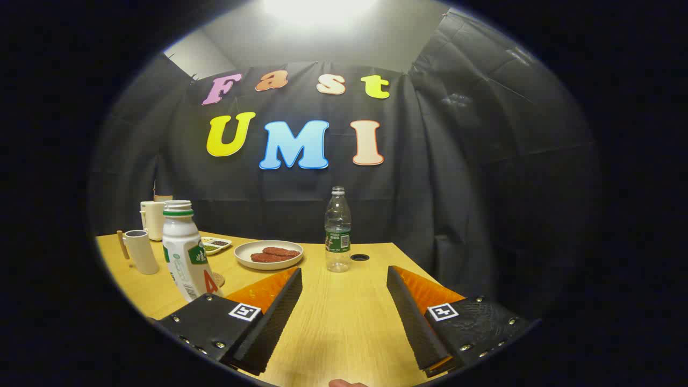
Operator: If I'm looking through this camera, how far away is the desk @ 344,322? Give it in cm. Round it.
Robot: Roughly 19cm.
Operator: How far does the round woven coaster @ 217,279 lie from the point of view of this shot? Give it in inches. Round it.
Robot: Roughly 10in.
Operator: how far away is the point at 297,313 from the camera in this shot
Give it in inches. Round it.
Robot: Roughly 8in.
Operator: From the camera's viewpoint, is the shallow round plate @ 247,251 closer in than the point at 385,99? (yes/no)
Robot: Yes.
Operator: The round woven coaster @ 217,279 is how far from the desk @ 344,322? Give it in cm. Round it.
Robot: Roughly 28cm.
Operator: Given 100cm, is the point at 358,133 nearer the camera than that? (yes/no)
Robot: Yes.
